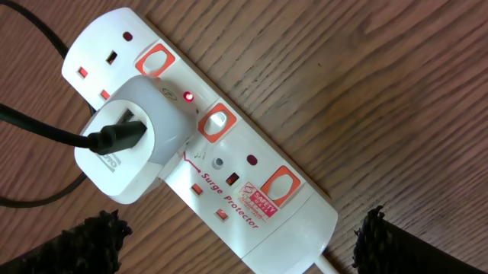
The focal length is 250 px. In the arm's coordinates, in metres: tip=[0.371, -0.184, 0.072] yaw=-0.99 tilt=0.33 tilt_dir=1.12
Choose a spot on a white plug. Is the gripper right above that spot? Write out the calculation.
White plug: pixel (132, 151)
Where the gripper would land: (258, 180)
Offset right in the picture ~ -0.061 m
Offset up in the picture ~ 0.022 m
Picture right, in the arm's axes = (cos(yaw), sin(yaw)) = (cos(-0.99), sin(-0.99)) = (0.549, -0.836)
Picture up, in the arm's axes = (-sin(yaw), cos(yaw)) = (0.836, 0.549)
Move = offset right * picture right + offset up * picture up = -0.061 * (0.549, -0.836) + 0.022 * (0.836, 0.549) = (-0.015, 0.063) m
New position = tip + move = (0.371, -0.184) + (-0.015, 0.063) = (0.356, -0.121) m
Distance to move = sqrt((-0.015)**2 + 0.063**2) = 0.065 m
Lined up (within 0.02 m)? 0.065 >= 0.02, so no
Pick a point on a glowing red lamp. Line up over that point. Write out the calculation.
Glowing red lamp: pixel (187, 97)
Where the gripper would land: (258, 180)
Offset right in the picture ~ -0.044 m
Offset up in the picture ~ 0.049 m
Picture right, in the arm's axes = (cos(yaw), sin(yaw)) = (cos(-0.99), sin(-0.99)) = (0.549, -0.836)
Picture up, in the arm's axes = (-sin(yaw), cos(yaw)) = (0.836, 0.549)
Move = offset right * picture right + offset up * picture up = -0.044 * (0.549, -0.836) + 0.049 * (0.836, 0.549) = (0.017, 0.064) m
New position = tip + move = (0.371, -0.184) + (0.017, 0.064) = (0.388, -0.120) m
Distance to move = sqrt(0.017**2 + 0.064**2) = 0.066 m
Lined up already (within 0.02 m)? 0.066 >= 0.02, so no
